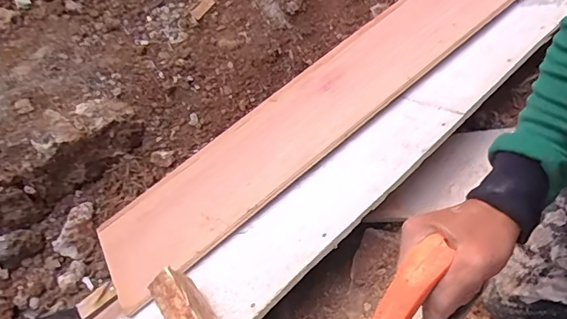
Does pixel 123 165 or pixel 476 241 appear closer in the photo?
pixel 476 241

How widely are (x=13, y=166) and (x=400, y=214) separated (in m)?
0.72

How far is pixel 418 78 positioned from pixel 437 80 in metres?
0.04

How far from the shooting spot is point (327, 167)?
0.77m

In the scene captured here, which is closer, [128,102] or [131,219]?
[131,219]

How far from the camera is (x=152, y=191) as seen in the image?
95.6cm

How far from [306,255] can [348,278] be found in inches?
4.18

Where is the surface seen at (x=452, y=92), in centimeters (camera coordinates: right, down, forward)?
(29.4, -11.6, 76.8)

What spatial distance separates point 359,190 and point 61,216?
63.2 cm

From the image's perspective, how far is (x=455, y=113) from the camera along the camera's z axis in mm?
723

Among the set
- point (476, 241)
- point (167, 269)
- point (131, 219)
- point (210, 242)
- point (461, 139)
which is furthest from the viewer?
point (131, 219)

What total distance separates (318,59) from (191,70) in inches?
11.44

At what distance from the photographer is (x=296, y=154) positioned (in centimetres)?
78.2

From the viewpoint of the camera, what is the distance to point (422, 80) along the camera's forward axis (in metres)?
0.82

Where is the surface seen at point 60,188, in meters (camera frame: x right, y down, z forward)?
(-0.442, 0.061, 0.957)

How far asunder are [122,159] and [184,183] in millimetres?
161

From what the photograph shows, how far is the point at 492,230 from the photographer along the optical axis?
1.080 ft

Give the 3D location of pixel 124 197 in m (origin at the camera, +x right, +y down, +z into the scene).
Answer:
(-0.329, 0.082, 0.985)

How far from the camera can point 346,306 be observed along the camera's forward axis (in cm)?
67.2

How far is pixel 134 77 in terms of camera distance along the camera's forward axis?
1.03 m

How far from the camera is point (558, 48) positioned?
363 millimetres

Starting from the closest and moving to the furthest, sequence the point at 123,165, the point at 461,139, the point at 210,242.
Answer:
the point at 210,242 < the point at 461,139 < the point at 123,165

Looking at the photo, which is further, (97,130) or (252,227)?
(97,130)
